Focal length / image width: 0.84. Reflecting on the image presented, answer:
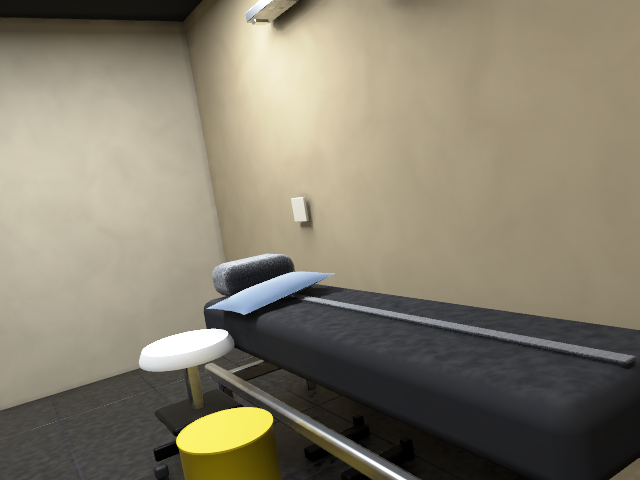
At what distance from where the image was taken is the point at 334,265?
10.375 ft

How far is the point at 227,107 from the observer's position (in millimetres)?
4012

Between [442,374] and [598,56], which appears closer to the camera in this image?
[442,374]

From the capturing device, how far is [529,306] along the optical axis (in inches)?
80.48

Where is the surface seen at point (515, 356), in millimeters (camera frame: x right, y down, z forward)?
(516, 308, 1429)

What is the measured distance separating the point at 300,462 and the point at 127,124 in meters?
2.962

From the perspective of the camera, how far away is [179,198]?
4423 mm

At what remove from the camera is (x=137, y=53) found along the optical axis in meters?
4.244

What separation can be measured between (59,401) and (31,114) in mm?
2042

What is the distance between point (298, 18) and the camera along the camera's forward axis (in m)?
2.998

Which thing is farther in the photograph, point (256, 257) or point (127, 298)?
point (127, 298)

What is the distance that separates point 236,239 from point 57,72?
178.7 centimetres

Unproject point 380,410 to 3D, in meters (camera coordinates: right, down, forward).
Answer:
(0.186, 0.525, 1.664)

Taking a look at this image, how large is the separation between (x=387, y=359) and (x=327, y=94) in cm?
172.6

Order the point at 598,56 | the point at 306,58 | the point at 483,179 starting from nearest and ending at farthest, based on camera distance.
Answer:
the point at 598,56 < the point at 483,179 < the point at 306,58

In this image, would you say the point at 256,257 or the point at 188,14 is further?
the point at 188,14

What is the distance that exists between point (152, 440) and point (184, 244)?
1877 millimetres

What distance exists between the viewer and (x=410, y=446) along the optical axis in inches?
89.86

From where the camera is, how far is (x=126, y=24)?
4.200 metres

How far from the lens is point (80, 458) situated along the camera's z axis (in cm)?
281.7

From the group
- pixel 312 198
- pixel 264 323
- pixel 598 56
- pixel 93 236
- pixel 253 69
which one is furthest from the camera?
pixel 93 236

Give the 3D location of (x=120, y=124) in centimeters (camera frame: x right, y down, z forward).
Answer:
(-154.2, -89.3, 417.9)

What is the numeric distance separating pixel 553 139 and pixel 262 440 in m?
1.460
